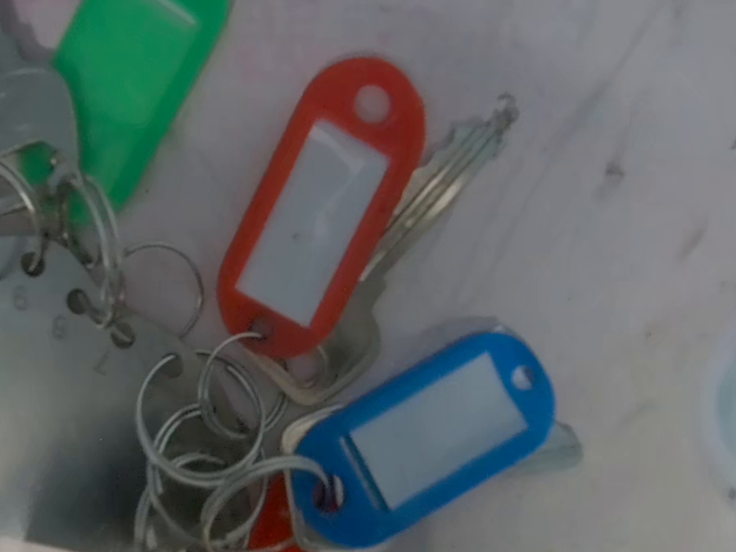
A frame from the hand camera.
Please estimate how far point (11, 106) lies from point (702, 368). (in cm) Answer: 12.9 cm
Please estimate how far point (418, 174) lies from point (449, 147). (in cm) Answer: 0.6 cm
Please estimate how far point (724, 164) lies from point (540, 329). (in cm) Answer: 3.8 cm
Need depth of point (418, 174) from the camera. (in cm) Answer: 10.5 cm
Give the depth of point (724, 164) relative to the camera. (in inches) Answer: 4.6 in
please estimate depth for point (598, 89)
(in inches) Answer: 4.4 in
